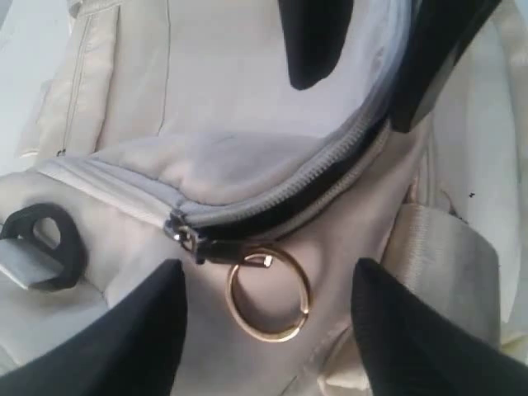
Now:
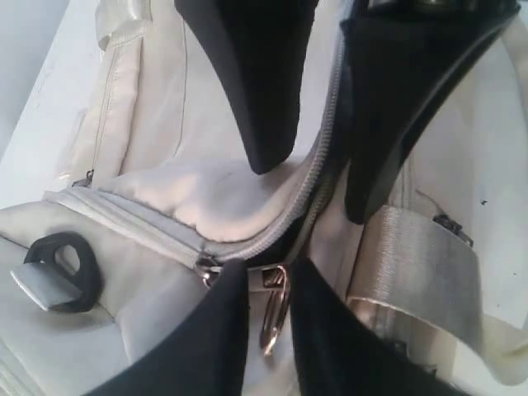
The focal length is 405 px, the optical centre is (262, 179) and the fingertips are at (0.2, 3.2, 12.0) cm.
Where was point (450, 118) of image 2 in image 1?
[449, 105]
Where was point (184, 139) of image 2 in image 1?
[168, 120]
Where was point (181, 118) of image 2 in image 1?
[164, 96]
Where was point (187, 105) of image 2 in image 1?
[171, 82]
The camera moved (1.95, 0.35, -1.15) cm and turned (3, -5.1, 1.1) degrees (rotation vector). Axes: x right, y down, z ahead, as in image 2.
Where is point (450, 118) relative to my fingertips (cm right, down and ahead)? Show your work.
Match in image 1: (449, 105)
Lens distortion: small
Corrected for the turn = (449, 105) rotated by (-3, 5.1, -1.1) degrees = (492, 120)
Parallax in x = 492 - 450 = 42 px
Pixels from centre = 492 - 262 = 230 px
Depth = (focal length * move right - pixels from centre * move ahead) / parallax = (405 * 1.95 - 230 * (-1.15)) / 42 = (789.75 - (-264.5)) / 42 = 1054.25 / 42 = 25.1 cm
Right of the camera ≈ 11.4 cm
Down from the camera ≈ -3.7 cm
Offset = (right, down, depth) - fingertips = (11.4, -3.7, 25.1) - (0.2, 3.2, 12.0) = (11.2, -6.9, 13.1) cm
Is that point where the fingertips would close? no
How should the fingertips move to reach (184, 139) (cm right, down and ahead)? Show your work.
Match in image 1: (168, 120)
Lens distortion: small
Corrected for the turn = (168, 120) rotated by (-3, 5.1, -1.1) degrees = (205, 144)
Parallax in x = 205 - 184 = 21 px
Pixels from centre = 205 - 262 = -57 px
Depth = (focal length * move right - pixels from centre * move ahead) / parallax = (405 * 1.95 - (-57) * (-1.15)) / 21 = (789.75 - 65.55) / 21 = 724.2 / 21 = 34.5 cm
Right of the camera = (x - centre x) * depth / focal length = (184 - 262) * 34.5 / 405 = -6.6 cm
Down from the camera = (y - centre y) * depth / focal length = (139 - 179) * 34.5 / 405 = -3.4 cm
Offset = (right, down, depth) - fingertips = (-6.6, -3.4, 34.5) - (0.2, 3.2, 12.0) = (-6.8, -6.6, 22.5) cm
Is that point where the fingertips would close? no
